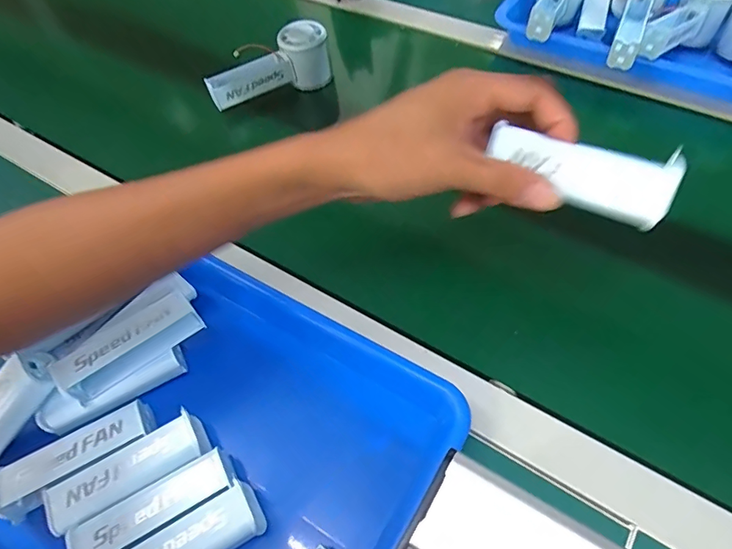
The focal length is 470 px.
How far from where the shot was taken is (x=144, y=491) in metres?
0.316

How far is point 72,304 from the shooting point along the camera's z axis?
0.285 m

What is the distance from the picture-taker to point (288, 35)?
55.4cm

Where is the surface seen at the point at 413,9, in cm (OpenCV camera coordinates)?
(7.4, -40.9, 73.1)

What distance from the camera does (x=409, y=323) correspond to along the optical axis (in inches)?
19.48

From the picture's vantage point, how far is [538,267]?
499 millimetres

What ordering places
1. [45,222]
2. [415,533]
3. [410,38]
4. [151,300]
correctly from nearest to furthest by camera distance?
[415,533] < [45,222] < [151,300] < [410,38]

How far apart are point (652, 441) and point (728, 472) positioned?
67mm

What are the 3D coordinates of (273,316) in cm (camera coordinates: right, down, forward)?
(-7.5, 3.5, 38.5)

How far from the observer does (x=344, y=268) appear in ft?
1.453

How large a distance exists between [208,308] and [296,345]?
0.085 meters

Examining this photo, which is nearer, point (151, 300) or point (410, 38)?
point (151, 300)

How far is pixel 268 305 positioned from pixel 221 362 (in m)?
0.062

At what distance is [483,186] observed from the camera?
0.262 meters

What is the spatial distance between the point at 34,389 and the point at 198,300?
0.416 ft

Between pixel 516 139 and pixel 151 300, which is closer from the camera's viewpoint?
pixel 516 139

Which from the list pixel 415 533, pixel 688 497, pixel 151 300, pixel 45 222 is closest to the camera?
pixel 415 533

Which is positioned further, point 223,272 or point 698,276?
point 698,276

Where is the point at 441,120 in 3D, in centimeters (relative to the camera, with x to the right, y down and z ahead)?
(4.3, -8.7, 26.5)

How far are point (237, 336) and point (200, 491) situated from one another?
0.123 meters

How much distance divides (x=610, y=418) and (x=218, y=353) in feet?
1.347

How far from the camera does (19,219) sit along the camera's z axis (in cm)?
26.2

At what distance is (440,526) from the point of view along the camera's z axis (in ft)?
0.588
